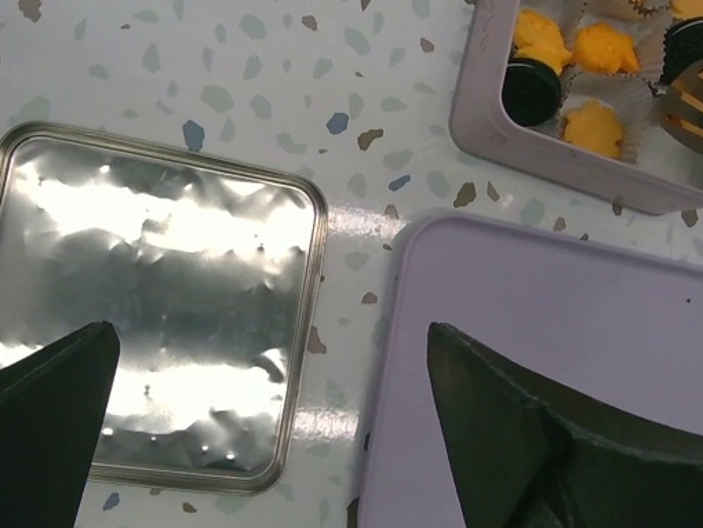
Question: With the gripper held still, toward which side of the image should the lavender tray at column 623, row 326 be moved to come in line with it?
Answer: Left.

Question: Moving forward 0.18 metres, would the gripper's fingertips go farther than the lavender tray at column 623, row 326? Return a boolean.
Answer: True

